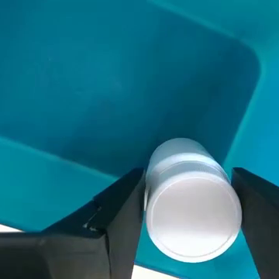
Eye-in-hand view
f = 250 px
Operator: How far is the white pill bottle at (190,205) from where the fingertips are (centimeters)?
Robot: approx. 2.1 cm
